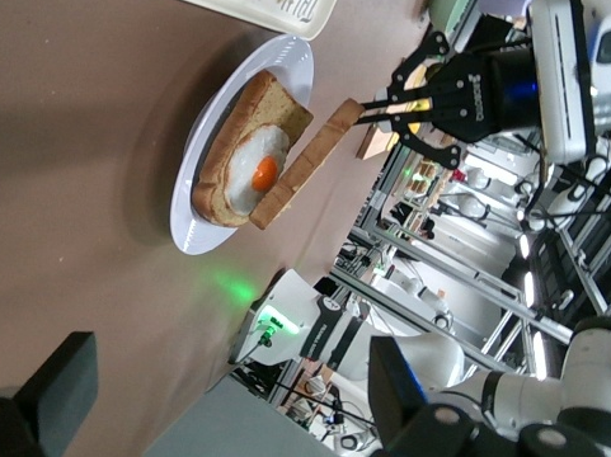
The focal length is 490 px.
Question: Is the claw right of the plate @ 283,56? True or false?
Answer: false

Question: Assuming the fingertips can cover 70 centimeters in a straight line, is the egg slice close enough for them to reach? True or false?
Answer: true

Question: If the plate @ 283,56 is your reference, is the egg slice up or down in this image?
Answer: down

